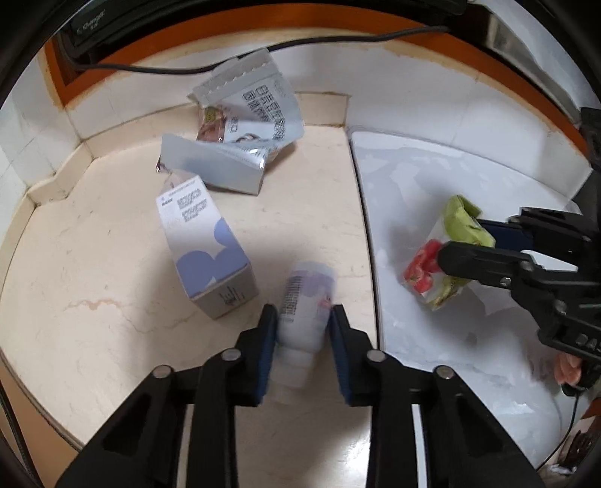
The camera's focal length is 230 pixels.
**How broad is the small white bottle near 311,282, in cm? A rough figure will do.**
2cm

